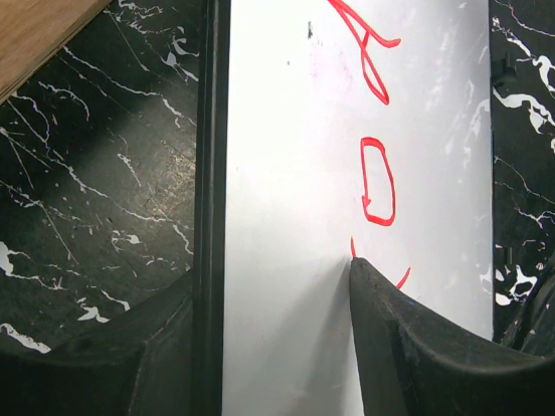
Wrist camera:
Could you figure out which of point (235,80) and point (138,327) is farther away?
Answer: My answer is point (235,80).
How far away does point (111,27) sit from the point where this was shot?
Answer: The camera is 30.6 centimeters from point (111,27).
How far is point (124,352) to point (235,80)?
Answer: Best guess: 6.8 centimeters.
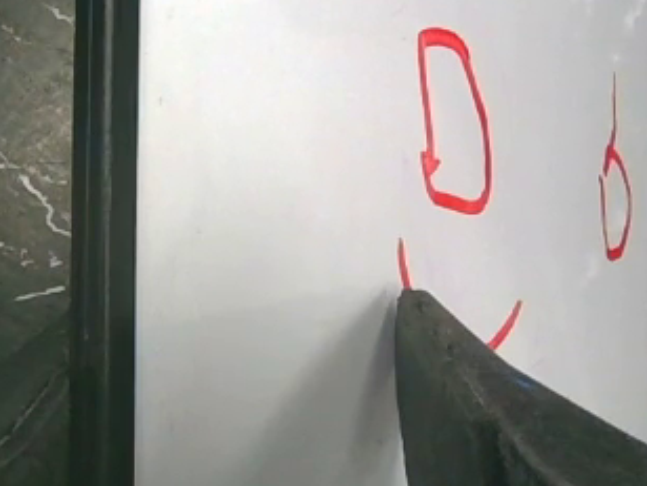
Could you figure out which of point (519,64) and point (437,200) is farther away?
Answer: My answer is point (519,64).
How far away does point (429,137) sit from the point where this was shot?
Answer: The camera is 15.7 centimeters from point (429,137).
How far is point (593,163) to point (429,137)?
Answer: Best guess: 9.5 centimeters.
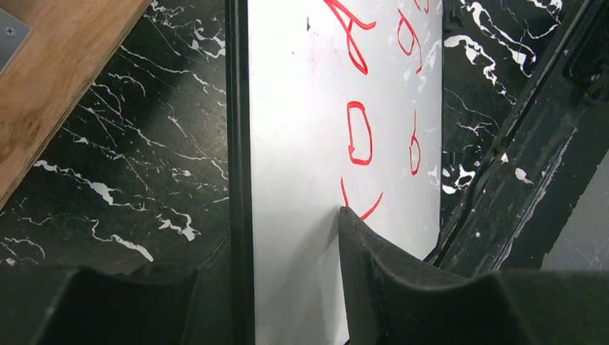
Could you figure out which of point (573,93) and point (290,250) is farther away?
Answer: My answer is point (573,93).
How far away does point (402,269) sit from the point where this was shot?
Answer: The camera is 7.6 centimeters from point (402,269).
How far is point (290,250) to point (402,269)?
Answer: Best guess: 4.8 centimeters.
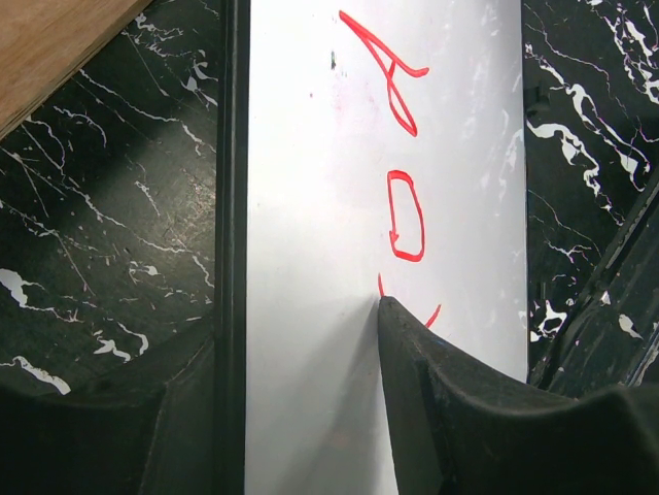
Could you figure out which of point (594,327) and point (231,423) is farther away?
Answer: My answer is point (594,327).
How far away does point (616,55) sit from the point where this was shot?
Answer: The camera is 39.4 centimeters from point (616,55).
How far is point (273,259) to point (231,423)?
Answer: Best guess: 3.8 centimeters.
